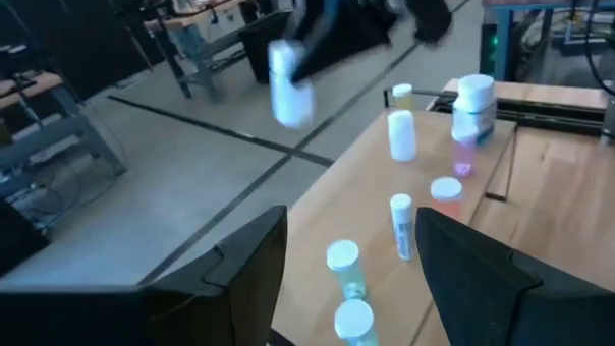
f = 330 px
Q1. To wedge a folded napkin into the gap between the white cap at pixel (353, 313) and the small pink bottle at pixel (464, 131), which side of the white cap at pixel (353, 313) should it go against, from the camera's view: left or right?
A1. Right

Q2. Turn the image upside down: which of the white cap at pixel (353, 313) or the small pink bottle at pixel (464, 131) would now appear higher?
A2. The white cap

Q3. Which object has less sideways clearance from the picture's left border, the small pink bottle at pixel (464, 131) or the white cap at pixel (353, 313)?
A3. The white cap

